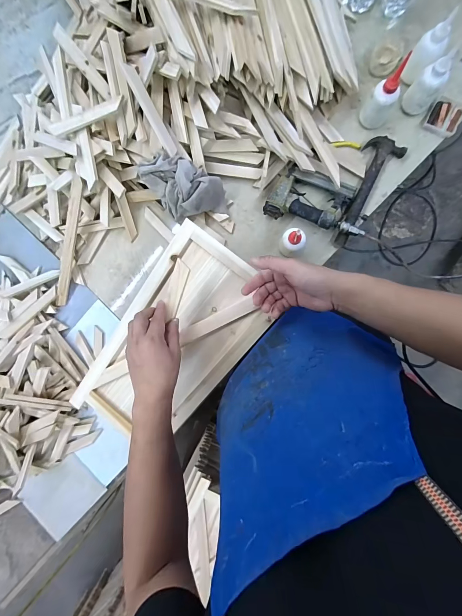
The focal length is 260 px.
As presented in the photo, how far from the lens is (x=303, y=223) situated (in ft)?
2.215

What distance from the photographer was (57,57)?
1.892 feet

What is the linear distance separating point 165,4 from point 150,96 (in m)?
0.194

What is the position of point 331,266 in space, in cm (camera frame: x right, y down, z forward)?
(48.1, -20.2, 126.2)

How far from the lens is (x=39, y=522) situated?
0.845 meters

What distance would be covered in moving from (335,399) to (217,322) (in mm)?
284

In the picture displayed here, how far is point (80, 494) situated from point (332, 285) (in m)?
0.966

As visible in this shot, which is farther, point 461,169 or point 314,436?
point 461,169

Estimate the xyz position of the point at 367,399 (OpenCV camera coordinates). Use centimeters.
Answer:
(13.5, 9.0, 26.4)

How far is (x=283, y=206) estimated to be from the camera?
2.125 feet

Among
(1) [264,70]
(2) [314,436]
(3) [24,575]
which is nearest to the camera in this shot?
(2) [314,436]

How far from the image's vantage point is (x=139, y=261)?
0.756 m

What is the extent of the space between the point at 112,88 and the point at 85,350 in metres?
0.668

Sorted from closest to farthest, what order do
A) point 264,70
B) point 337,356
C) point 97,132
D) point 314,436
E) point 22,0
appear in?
point 314,436 → point 337,356 → point 264,70 → point 97,132 → point 22,0

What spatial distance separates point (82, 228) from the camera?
2.400ft

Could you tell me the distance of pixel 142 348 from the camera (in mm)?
400

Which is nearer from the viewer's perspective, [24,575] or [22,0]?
[22,0]

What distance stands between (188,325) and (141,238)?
366mm

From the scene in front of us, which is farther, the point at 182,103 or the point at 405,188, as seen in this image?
the point at 405,188

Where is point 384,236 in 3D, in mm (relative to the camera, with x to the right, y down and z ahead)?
(741, -350, 1274)

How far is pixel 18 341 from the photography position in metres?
0.720

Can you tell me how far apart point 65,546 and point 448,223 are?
1.956 metres

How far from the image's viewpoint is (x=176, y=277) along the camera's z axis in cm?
46.4
